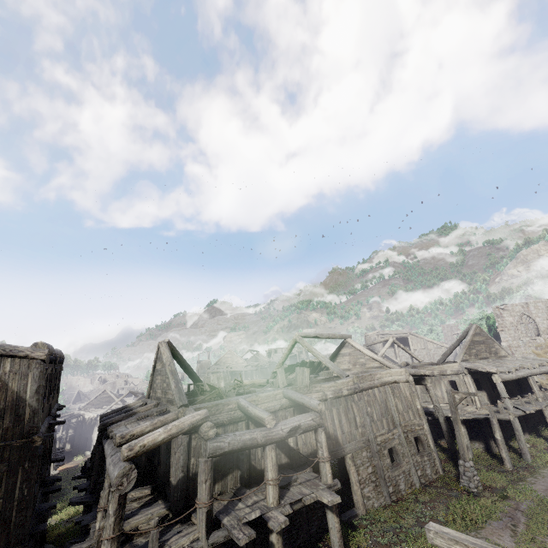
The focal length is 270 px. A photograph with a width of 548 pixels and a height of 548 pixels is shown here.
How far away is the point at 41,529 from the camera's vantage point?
8.51 m

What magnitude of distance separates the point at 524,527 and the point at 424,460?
499 centimetres

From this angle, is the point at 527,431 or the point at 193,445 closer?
the point at 193,445

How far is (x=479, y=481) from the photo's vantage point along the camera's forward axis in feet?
46.6

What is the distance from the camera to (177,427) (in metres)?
8.38

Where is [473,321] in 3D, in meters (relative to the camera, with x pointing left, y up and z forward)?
(-31.38, -7.49, 43.19)

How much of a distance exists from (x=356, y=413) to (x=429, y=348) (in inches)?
1492

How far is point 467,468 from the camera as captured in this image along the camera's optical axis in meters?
14.3

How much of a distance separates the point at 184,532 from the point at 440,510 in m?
11.7

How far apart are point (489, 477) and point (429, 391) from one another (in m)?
4.86

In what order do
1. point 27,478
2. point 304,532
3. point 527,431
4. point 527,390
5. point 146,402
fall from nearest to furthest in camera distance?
point 27,478, point 304,532, point 146,402, point 527,431, point 527,390

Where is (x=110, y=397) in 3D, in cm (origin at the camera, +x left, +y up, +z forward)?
(3207, -2433, 5388)

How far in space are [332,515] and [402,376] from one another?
32.6 ft

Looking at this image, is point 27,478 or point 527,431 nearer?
point 27,478

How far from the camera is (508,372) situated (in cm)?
2025

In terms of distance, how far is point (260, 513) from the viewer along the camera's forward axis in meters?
8.41

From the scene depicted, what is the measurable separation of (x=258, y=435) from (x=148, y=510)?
4.55 metres

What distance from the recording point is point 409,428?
15992 mm

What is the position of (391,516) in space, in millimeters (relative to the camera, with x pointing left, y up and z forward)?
(-5254, -10832, 12227)

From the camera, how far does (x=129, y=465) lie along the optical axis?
23.5ft

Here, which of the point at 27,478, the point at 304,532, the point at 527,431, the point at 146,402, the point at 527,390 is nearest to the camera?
the point at 27,478

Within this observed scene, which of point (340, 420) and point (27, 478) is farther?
point (340, 420)

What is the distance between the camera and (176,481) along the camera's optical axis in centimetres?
942
